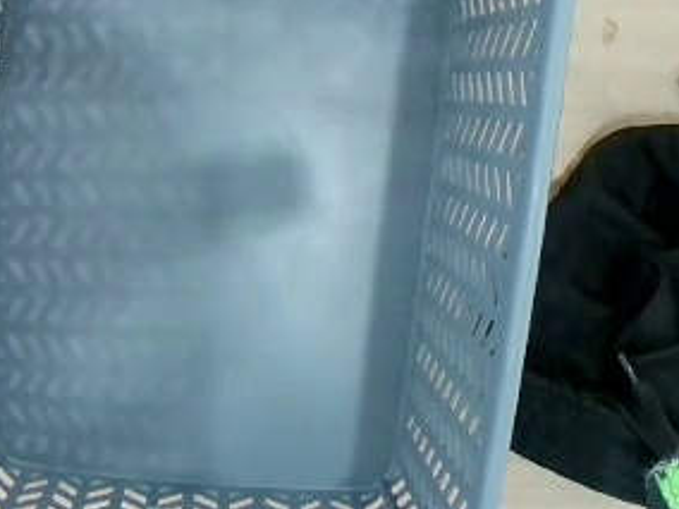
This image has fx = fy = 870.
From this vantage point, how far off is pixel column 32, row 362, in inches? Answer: 15.4 in.
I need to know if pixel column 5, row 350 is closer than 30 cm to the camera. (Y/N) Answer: N.
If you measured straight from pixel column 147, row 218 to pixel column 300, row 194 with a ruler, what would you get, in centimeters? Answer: 7.0 cm.
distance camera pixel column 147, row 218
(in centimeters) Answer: 38.4 cm.
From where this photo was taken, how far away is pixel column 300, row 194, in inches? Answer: 15.3 in.
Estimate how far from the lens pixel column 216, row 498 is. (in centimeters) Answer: 40.3 cm.
